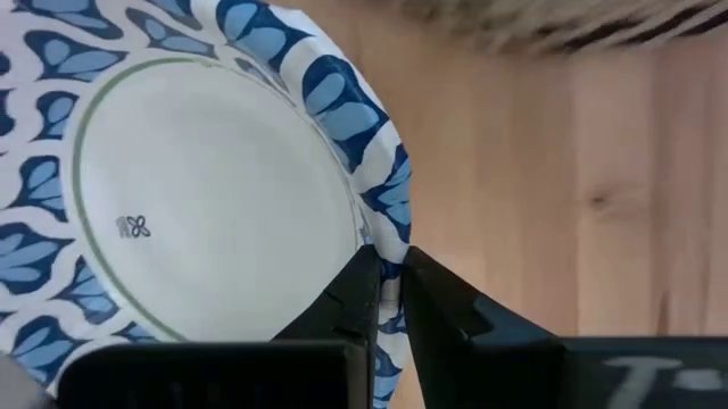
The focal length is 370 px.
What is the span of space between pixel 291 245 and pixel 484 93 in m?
0.10

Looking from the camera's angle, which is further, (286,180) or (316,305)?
(286,180)

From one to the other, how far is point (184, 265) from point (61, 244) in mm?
51

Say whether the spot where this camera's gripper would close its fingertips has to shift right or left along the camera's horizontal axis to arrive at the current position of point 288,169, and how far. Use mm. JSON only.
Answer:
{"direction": "left", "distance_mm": 38}

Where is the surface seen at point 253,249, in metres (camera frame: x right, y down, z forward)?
(-0.046, 0.018, 0.155)

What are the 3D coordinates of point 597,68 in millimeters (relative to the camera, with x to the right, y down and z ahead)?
(96, -57, 151)

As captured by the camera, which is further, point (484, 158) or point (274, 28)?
point (484, 158)

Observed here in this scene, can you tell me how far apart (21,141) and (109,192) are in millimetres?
33

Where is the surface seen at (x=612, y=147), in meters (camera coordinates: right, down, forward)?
(0.109, -0.026, 0.160)

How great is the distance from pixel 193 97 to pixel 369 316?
104mm

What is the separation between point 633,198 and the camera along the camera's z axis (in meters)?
0.17

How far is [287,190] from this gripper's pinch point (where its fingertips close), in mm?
55

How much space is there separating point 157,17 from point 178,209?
0.251ft

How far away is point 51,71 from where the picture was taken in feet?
0.40

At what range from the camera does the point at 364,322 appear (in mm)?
63

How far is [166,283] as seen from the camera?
0.17 metres

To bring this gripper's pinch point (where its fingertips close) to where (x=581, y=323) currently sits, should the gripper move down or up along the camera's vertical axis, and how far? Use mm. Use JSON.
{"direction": "down", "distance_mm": 40}

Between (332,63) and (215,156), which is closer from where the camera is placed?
(332,63)

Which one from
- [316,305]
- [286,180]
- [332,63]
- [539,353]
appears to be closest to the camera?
[539,353]

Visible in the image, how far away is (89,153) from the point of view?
14.2cm

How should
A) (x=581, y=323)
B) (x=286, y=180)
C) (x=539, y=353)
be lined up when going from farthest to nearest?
(x=581, y=323)
(x=286, y=180)
(x=539, y=353)

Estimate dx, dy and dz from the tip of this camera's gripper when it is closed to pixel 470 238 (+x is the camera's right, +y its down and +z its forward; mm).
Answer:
(41, -3, 68)

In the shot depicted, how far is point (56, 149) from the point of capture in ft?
0.46

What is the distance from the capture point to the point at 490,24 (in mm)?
147

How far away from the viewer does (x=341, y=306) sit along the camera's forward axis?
0.07 metres

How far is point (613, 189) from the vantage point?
0.17 m

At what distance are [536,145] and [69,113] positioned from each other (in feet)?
0.61
